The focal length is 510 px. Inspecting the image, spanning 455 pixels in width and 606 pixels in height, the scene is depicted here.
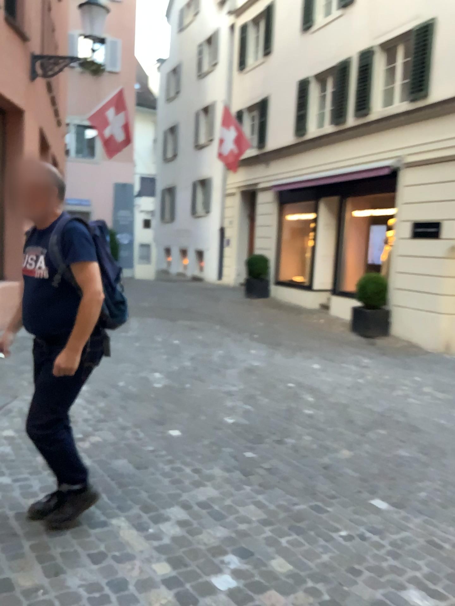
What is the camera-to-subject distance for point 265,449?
148 inches

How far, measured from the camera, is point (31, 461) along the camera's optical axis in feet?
9.94

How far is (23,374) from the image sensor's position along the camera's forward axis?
478 centimetres

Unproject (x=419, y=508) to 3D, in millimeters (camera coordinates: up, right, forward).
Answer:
(-1297, 1176, 3127)

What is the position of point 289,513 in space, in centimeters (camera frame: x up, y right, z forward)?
(-119, 34, 280)

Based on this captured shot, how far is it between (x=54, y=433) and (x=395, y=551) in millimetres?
1770

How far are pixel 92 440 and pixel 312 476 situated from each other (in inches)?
58.8

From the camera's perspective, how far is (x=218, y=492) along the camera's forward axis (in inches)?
116

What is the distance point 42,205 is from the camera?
222 centimetres

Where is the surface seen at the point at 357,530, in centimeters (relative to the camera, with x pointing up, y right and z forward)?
(-125, 70, 274)

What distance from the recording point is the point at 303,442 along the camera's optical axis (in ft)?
13.2

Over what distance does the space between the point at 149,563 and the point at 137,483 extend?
2.51 feet

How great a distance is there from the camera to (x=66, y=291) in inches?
85.5

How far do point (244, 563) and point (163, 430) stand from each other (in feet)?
5.54

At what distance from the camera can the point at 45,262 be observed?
218cm

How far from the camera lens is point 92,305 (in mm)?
2148

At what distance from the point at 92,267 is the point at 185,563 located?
1.33 metres
